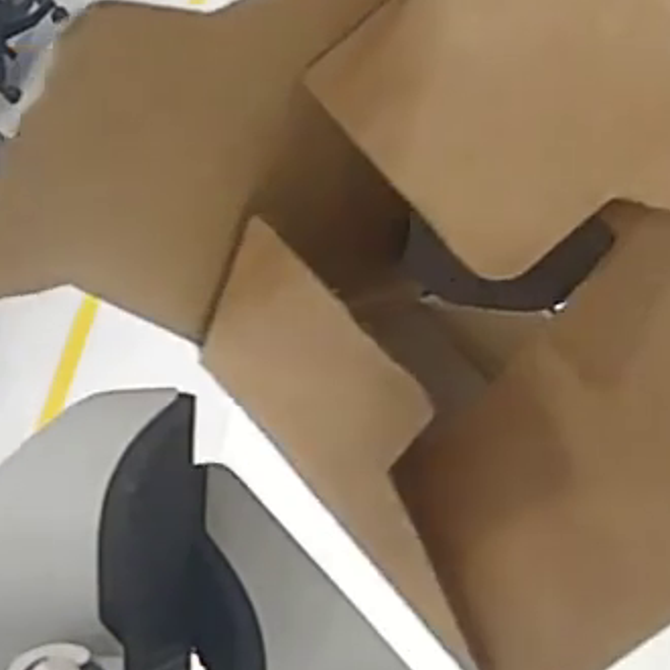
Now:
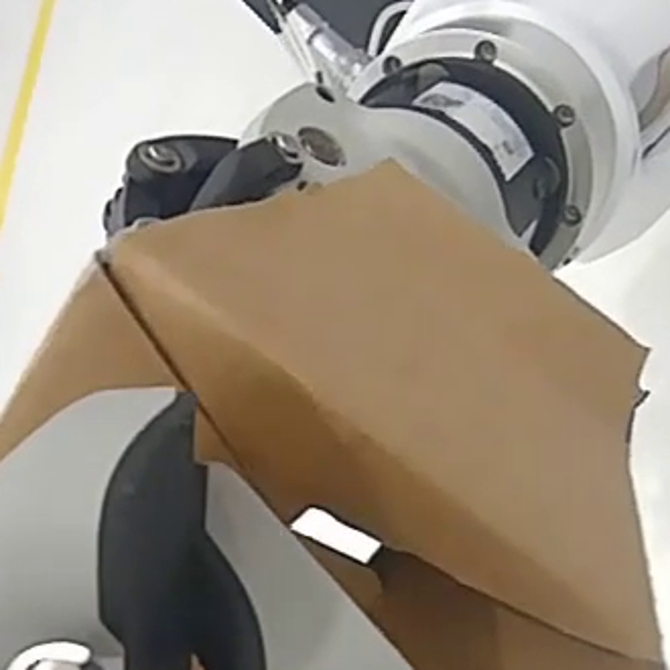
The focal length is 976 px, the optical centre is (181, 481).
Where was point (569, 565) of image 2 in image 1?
moved
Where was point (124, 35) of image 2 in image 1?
out of view
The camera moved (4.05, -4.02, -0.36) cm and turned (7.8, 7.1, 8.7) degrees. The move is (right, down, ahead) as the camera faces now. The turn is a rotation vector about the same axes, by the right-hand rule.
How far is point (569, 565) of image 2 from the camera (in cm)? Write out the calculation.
Same point in image 1: it moved, so can't triangulate
Estimated depth ≈ 14.0 cm
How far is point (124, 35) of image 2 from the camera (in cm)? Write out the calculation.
Same point in image 1: out of view, so can't triangulate
Estimated depth ≈ 270.7 cm
